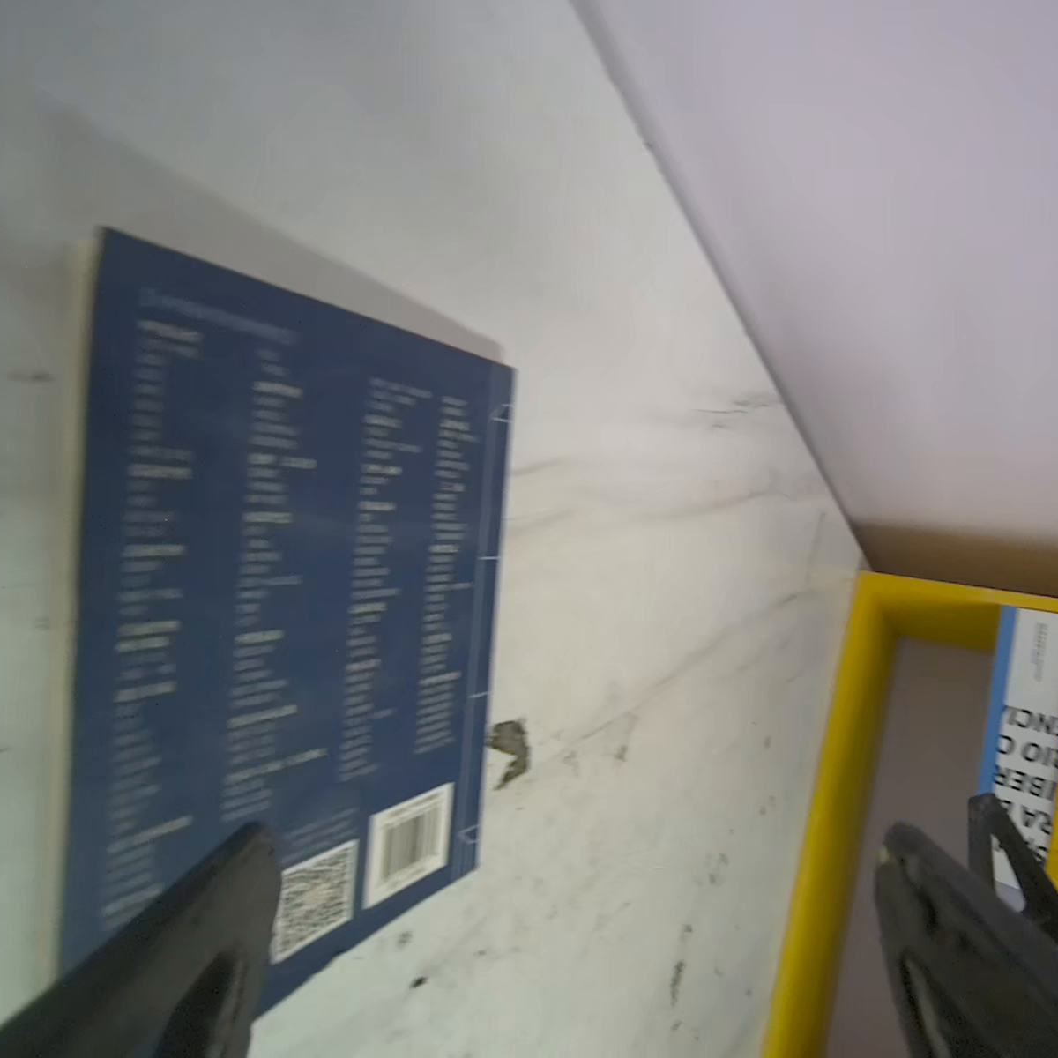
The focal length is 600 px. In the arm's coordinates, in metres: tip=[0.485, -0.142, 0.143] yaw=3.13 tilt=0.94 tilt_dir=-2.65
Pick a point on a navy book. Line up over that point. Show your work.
Navy book: at (296, 438)
Spot straight below the gripper: (265, 699)
Error right in the image: about 0.008 m
Error up in the image: about 0.067 m
Image right, in the arm's axes = (cos(yaw), sin(yaw)) = (cos(3.13), sin(3.13)) = (-1.000, 0.012)
Image up, in the arm's axes = (-sin(yaw), cos(yaw)) = (-0.012, -1.000)
Move = error right * image right + error up * image up = 0.008 * (-1.000, 0.012) + 0.067 * (-0.012, -1.000) = (-0.009, -0.067) m
Goal = tip + move = (0.485, -0.142) + (-0.009, -0.067) = (0.476, -0.209) m
Length of the move = sqrt((-0.009)^2 + (-0.067)^2) = 0.068 m
Lined up to begin with (within 0.02 m)? 0.068 >= 0.02, so no
